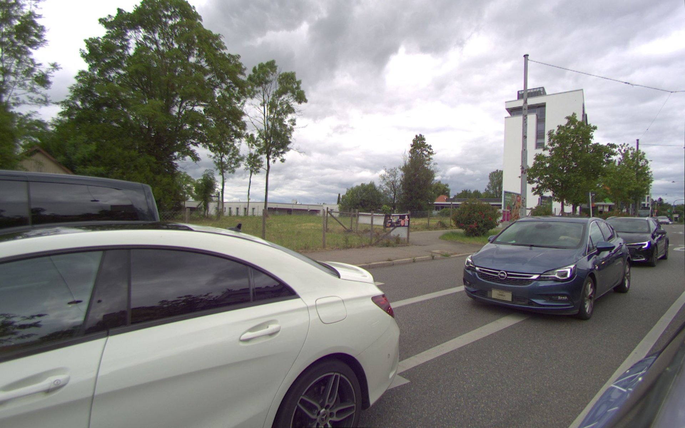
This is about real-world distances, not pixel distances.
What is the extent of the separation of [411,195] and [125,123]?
1773 inches

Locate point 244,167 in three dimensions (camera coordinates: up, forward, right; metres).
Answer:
(4.62, 40.30, -10.68)

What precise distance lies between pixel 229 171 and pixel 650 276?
37.1 metres

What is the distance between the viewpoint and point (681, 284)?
741 cm

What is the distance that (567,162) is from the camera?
2623cm

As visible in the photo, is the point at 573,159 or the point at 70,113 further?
the point at 573,159

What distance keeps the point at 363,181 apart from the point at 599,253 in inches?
2021

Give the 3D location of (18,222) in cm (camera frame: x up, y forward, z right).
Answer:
(-6, 171, -155)

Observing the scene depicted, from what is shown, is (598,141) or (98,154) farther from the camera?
(598,141)

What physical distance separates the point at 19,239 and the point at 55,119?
22.4 metres

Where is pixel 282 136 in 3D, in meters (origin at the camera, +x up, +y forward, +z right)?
(6.29, 31.38, -4.88)

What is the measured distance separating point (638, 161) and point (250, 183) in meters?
46.8

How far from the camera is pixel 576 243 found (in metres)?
6.32

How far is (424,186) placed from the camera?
2306 inches

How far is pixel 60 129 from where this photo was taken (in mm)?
20562

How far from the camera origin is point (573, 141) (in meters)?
26.0

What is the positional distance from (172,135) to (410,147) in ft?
159

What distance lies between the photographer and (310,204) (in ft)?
217

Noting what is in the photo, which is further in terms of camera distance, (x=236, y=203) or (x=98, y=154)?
(x=236, y=203)

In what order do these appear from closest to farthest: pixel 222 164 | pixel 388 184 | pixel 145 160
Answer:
pixel 145 160
pixel 222 164
pixel 388 184

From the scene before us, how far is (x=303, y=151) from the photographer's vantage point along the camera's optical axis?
113 feet

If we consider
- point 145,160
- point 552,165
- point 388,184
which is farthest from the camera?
point 388,184

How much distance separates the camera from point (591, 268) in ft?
16.7
